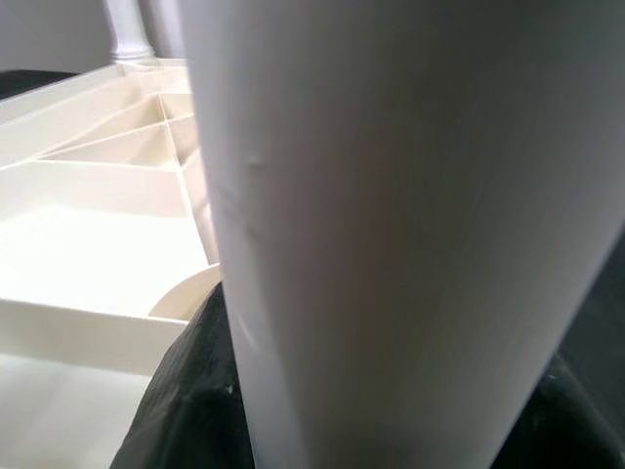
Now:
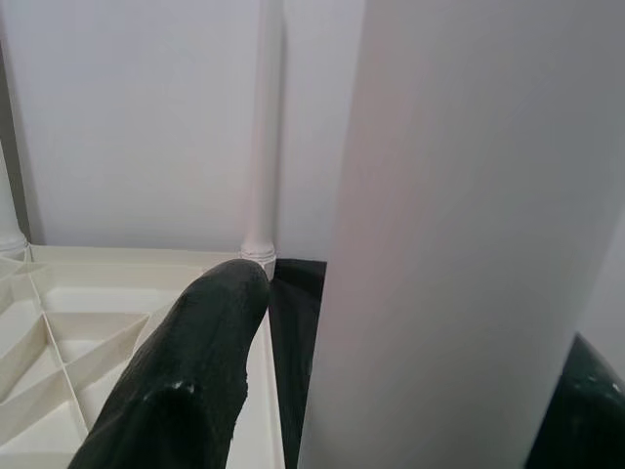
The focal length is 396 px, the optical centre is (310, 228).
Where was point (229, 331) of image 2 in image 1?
on the gripper
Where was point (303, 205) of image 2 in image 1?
out of view
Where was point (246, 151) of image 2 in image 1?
out of view
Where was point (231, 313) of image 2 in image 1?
on the gripper
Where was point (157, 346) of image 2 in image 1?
on the gripper
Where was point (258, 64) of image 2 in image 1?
out of view
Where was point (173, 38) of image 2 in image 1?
out of view
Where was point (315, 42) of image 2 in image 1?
out of view
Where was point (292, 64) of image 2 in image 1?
out of view
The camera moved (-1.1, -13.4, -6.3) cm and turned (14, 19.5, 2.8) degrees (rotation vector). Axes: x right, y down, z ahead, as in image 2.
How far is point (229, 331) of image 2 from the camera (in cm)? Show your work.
Match in image 1: it moves with the camera, so can't triangulate
Depth: about 6.8 cm
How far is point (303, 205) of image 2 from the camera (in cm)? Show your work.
Match in image 1: out of view, so can't triangulate
Depth: about 55.5 cm
